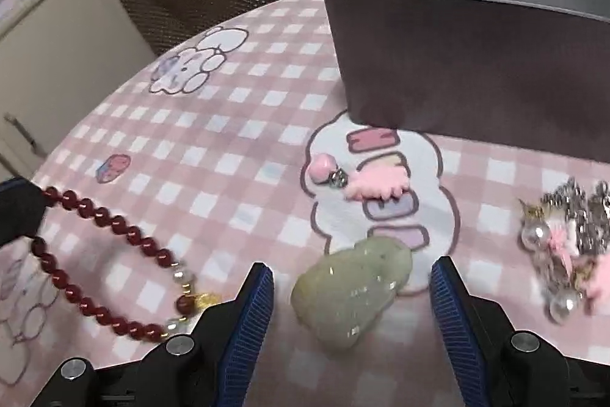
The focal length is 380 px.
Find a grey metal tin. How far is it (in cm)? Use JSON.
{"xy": [502, 63], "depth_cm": 12.7}
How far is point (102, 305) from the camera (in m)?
0.138
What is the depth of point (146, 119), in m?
0.218
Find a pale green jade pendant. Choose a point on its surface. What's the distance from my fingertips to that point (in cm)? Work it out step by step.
Where the fingertips would meet: pixel (350, 286), depth ≈ 12.9 cm
Pale green jade pendant: pixel (352, 292), depth ≈ 12.3 cm
Forward = object depth - fingertip depth = 12.3 - 12.9 = -0.6 cm
Right of the fingertips ≈ 0.1 cm
Down from the fingertips ≈ 0.0 cm
Total distance = √(forward² + right² + down²) = √((-0.6)² + 0.1² + 0.0²) = 0.6 cm
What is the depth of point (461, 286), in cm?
10.2
